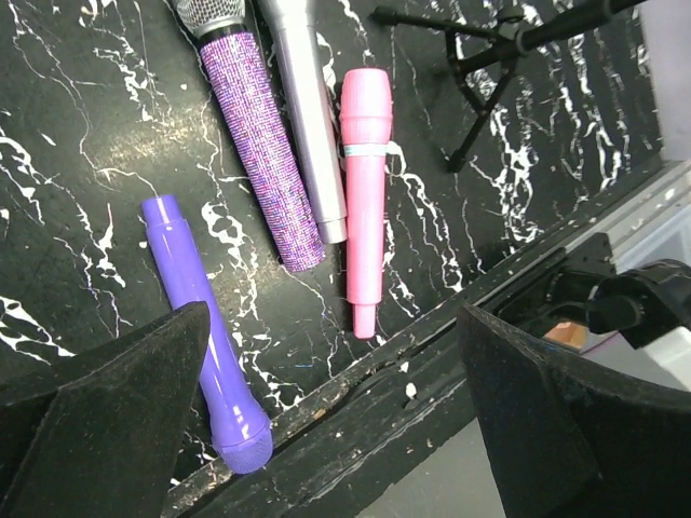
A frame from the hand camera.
Q1. How far must the end effector move forward until its tips are level with the violet microphone located at x=241, y=426 (millimeters)? Digits only.
A1. 33

Q2. Should the hand be moved left or right to match up with the violet microphone located at x=241, y=426?
A2. left

